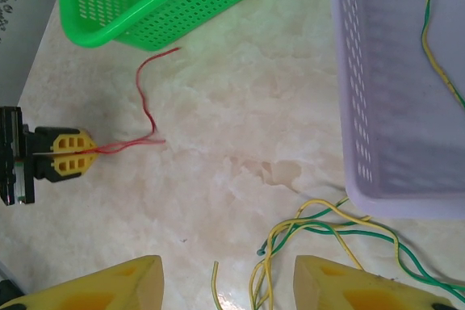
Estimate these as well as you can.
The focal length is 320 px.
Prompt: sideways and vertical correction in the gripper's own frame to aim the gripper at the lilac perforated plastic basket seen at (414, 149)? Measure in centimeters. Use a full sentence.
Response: To line the gripper up with the lilac perforated plastic basket seen at (414, 149) in its own frame, it should move 14.6cm right and 3.3cm down.

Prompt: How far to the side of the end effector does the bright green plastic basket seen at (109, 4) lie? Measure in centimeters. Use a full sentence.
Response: The left-right offset of the bright green plastic basket seen at (109, 4) with respect to the end effector is 15.2cm left.

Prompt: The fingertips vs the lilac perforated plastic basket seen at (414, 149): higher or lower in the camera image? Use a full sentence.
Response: In the camera image, the fingertips appear lower than the lilac perforated plastic basket seen at (414, 149).

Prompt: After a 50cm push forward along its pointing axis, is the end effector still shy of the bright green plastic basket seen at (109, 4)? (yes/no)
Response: no

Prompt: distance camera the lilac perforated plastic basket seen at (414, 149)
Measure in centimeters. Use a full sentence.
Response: The lilac perforated plastic basket seen at (414, 149) has a depth from the camera of 24.5cm.

